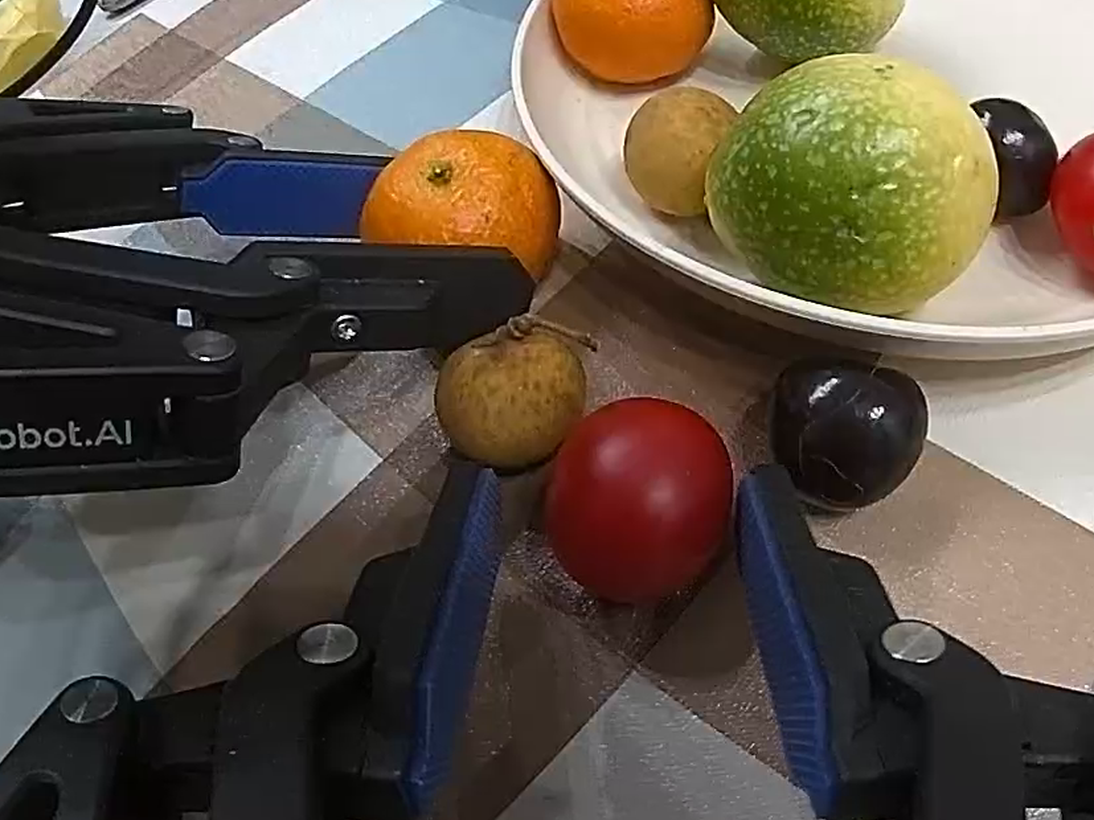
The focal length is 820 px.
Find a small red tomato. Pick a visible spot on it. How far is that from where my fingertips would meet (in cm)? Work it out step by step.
Where the fingertips would meet: at (621, 520), depth ≈ 12.9 cm
Small red tomato: at (639, 486), depth ≈ 11.5 cm
Forward = object depth − fingertip depth = 11.5 − 12.9 = -1.4 cm
Right of the fingertips ≈ 0.2 cm
Down from the fingertips ≈ -0.9 cm
Total distance = √(forward² + right² + down²) = √((-1.4)² + 0.2² + (-0.9)²) = 1.7 cm
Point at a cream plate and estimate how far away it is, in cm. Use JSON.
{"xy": [1043, 8], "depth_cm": 21.3}
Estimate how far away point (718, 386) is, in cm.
15.4
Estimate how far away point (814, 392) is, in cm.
12.4
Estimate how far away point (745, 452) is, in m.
0.14
